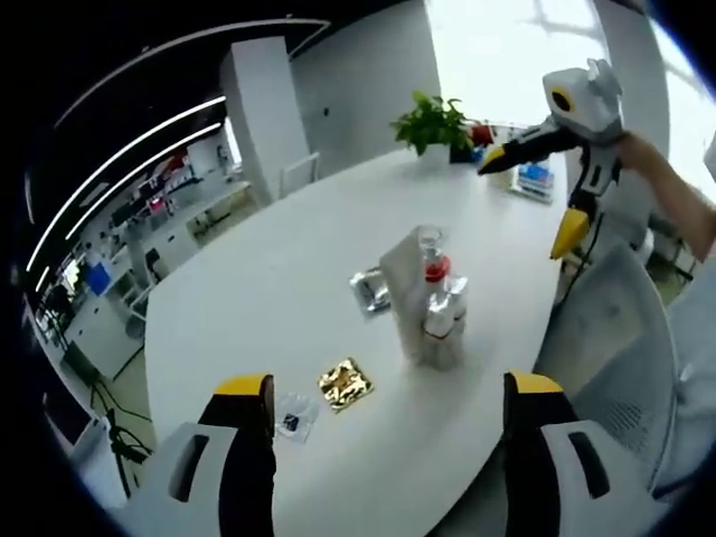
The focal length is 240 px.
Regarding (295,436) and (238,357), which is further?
(238,357)

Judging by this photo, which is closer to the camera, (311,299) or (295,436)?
(295,436)

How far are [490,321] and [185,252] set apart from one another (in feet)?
7.779

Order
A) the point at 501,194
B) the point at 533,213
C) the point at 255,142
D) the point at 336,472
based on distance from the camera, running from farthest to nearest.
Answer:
the point at 255,142
the point at 501,194
the point at 533,213
the point at 336,472

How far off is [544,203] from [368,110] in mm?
2499

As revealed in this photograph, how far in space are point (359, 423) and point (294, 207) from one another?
879 millimetres

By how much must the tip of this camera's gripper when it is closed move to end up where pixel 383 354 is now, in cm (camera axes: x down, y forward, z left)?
(6.4, 20.6, -0.5)

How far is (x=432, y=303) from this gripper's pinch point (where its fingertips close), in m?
0.124

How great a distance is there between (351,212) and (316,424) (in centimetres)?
63.6

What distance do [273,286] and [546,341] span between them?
1.817 ft

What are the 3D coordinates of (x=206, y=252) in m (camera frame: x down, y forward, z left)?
(-0.095, 0.788, 0.731)

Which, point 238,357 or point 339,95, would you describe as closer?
point 238,357

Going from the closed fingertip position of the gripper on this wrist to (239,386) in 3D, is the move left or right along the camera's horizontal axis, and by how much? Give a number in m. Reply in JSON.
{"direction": "left", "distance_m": 0.058}

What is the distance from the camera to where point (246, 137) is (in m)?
1.939

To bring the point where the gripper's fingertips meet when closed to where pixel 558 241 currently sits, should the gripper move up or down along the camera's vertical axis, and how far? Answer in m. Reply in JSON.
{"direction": "up", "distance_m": 0.078}

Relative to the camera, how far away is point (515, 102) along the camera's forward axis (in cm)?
146.8

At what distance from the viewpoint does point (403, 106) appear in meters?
2.095

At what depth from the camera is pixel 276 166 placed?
2303mm

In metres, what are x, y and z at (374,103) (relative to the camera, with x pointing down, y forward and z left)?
(-1.978, 2.217, 0.085)

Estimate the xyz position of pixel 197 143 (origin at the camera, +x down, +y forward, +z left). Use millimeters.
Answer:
(-2918, 3446, 4099)

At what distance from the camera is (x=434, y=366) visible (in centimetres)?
29.7

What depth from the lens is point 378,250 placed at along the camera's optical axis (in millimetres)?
541

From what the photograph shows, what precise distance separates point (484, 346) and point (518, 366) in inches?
2.33

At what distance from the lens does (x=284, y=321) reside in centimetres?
41.4

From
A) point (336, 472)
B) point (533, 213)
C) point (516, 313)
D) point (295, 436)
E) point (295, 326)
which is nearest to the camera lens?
point (336, 472)

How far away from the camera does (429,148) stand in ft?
2.992

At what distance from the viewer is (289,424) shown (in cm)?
25.6
